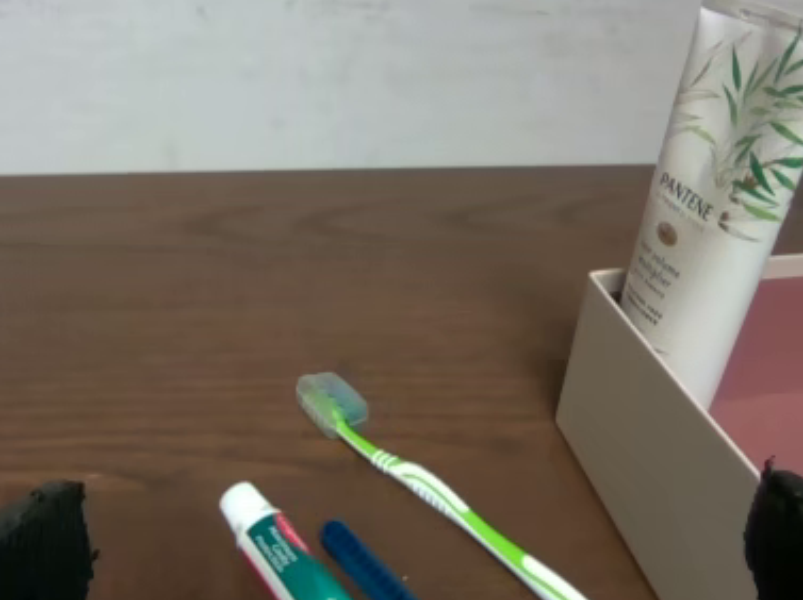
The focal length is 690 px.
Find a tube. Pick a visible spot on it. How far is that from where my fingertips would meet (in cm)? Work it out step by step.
Where the fingertips would meet: pixel (399, 512), depth: about 9.5 cm
Tube: pixel (767, 56), depth: about 22.8 cm
Ahead = object depth - fingertip depth = 22.8 - 9.5 = 13.3 cm
Right of the fingertips: about 12.1 cm
Down from the fingertips: about -10.4 cm
Total distance = sqrt(ahead^2 + right^2 + down^2) = sqrt(13.3^2 + 12.1^2 + (-10.4)^2) = 20.8 cm
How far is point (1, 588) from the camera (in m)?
0.074
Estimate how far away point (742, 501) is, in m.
0.215
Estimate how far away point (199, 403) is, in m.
0.356
